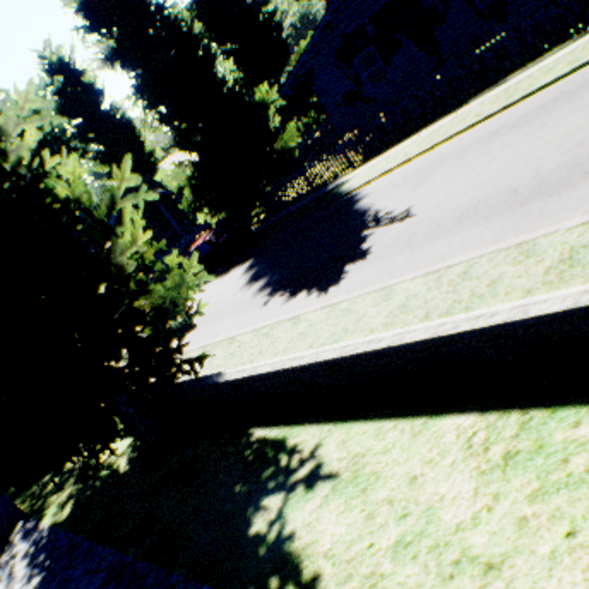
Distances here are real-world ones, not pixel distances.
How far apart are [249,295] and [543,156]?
30.5ft

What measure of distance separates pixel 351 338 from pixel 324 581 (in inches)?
198

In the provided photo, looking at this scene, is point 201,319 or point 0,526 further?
point 201,319

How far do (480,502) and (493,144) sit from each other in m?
11.7

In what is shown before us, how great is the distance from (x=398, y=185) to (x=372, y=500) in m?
13.2

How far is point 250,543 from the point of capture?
638 cm

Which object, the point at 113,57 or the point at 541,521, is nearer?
the point at 541,521

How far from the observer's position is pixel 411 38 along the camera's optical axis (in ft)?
85.4

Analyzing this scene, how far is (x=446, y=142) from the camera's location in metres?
18.5

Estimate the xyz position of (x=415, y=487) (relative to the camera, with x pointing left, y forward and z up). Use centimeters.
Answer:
(-125, 560, -204)

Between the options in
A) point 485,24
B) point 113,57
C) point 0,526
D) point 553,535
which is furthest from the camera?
point 113,57

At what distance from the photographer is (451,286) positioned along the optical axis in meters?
9.02

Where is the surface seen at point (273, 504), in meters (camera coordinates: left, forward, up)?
(0.29, 6.85, -2.78)

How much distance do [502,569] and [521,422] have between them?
1740 mm

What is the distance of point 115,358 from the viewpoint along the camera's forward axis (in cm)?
979

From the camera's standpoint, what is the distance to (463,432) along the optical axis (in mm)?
5936

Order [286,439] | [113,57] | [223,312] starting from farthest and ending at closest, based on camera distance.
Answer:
[113,57]
[223,312]
[286,439]

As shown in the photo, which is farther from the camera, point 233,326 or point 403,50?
point 403,50

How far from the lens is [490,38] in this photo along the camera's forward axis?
83.3 feet

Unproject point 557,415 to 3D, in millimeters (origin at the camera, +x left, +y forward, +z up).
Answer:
(-2492, 5368, -1202)

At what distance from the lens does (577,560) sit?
3.93 metres

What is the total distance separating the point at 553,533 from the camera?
424 cm

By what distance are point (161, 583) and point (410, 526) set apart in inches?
147
